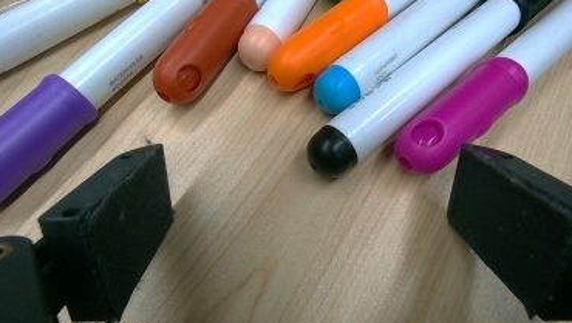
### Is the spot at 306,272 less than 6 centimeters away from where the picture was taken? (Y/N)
N

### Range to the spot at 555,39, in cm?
Looks like 11 centimeters.

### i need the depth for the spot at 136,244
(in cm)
7 centimeters.

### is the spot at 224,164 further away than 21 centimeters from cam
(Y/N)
N

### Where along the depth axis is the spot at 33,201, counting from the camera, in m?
0.10 meters, roughly.

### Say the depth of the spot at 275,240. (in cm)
10 centimeters from the camera.

